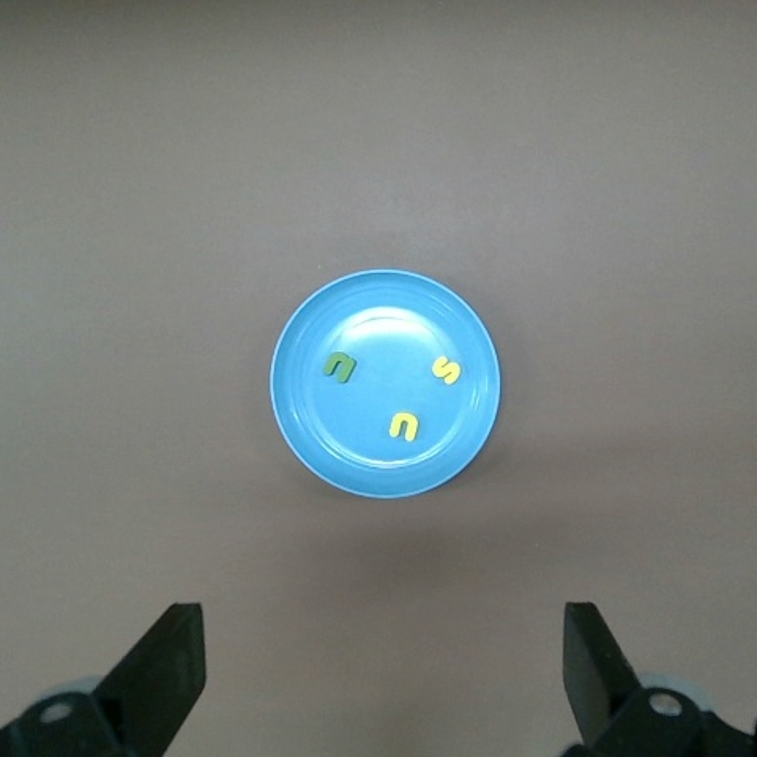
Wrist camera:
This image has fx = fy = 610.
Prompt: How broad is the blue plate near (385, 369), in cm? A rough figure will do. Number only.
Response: 20

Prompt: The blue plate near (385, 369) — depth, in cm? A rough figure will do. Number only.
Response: 55

